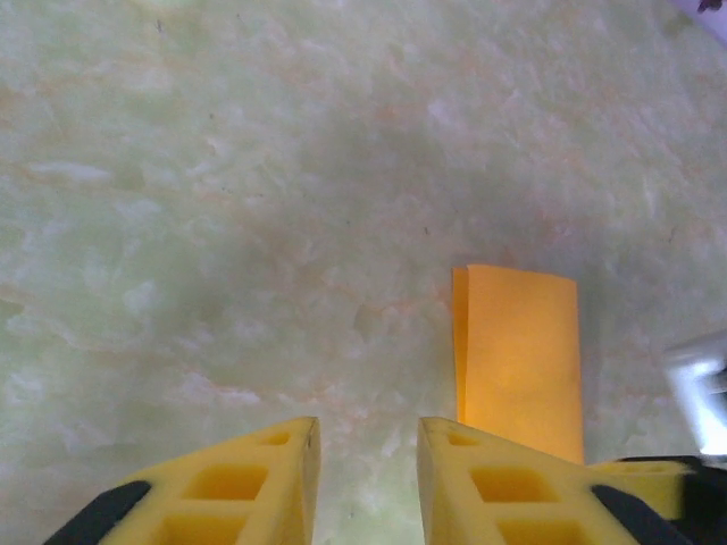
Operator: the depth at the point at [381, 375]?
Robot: 9.5 inches
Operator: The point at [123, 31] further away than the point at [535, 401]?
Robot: Nope
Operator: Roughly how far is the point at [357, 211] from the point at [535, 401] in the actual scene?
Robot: 6.4 inches
